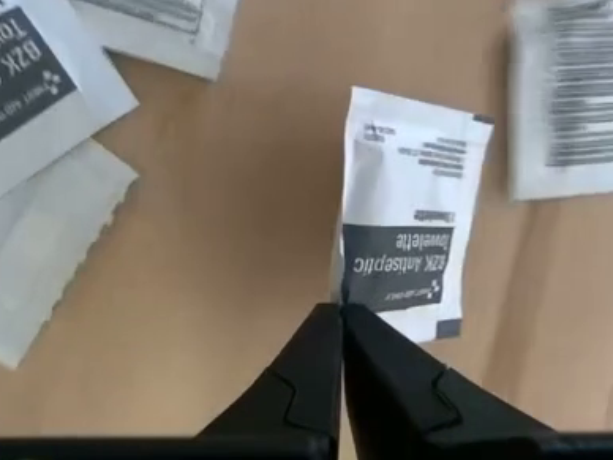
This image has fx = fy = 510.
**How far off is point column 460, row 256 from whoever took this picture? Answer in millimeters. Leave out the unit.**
131

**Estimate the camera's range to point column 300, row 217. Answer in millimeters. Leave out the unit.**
129

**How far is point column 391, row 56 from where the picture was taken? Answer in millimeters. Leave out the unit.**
126

